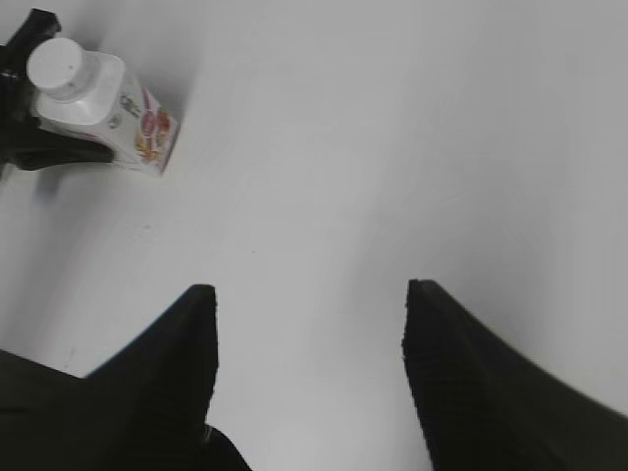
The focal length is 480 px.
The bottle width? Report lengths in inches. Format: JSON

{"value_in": 2.4}

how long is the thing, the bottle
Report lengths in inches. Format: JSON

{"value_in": 4.9}

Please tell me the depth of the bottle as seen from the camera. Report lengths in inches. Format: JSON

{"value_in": 12.9}

